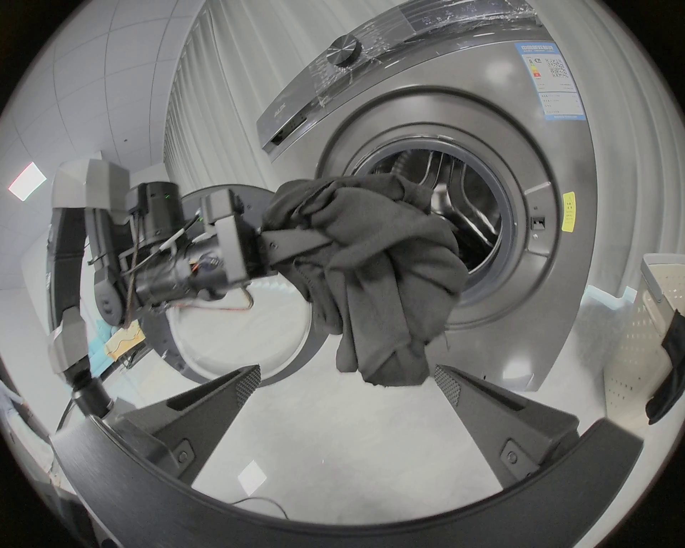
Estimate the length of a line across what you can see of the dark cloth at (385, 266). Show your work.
Actual size ≈ 12.8 cm
Endpoints: (312, 304), (452, 233)
Size in pixels = √((452 − 312)² + (304 − 233)²) = 157 px
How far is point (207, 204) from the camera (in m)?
0.143
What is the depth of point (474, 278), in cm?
32.5
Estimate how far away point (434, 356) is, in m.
0.436
